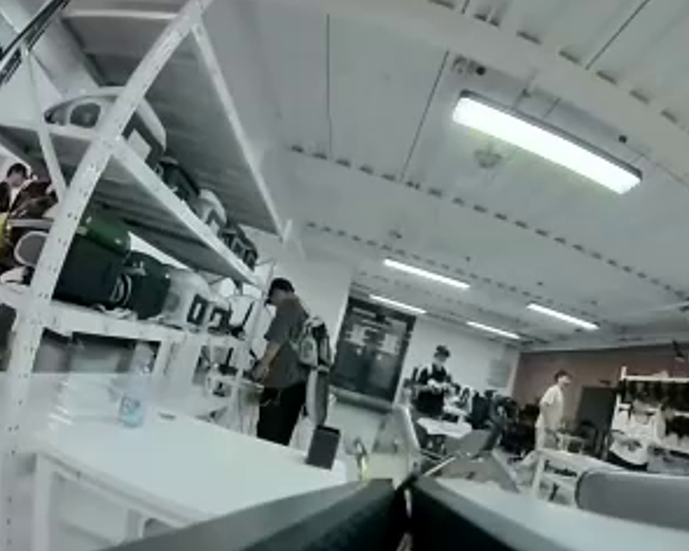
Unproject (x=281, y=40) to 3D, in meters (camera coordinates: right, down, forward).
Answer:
(-0.425, -1.475, 2.058)

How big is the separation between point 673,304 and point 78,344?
275.41 inches

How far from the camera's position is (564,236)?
3141 mm

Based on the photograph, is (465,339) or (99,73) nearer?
(99,73)

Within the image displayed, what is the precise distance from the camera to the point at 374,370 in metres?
4.764

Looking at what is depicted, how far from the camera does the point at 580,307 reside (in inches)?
167.87

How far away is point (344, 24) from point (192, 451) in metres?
2.146

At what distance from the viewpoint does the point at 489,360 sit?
490.3 centimetres

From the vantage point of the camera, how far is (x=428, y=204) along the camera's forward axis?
3.453m

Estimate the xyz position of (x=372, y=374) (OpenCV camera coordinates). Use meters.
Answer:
(0.372, 1.376, 4.756)

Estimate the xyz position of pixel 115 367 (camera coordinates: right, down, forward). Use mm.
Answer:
(-2897, 1088, 4050)

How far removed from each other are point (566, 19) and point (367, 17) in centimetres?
92.3

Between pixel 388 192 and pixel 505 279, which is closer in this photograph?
pixel 388 192

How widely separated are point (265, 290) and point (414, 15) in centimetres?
187.4

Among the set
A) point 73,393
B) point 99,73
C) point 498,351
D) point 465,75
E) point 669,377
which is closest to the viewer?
point 73,393

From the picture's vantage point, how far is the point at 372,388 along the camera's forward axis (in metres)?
4.742

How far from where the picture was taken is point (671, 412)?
293.7 centimetres

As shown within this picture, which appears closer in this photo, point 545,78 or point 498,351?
point 545,78

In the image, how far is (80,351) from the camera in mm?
3551

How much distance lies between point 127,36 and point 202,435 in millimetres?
1257

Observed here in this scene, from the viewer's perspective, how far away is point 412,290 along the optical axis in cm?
469.2

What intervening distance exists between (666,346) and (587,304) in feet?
4.191

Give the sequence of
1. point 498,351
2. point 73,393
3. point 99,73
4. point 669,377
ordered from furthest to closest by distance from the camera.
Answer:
point 498,351
point 669,377
point 99,73
point 73,393
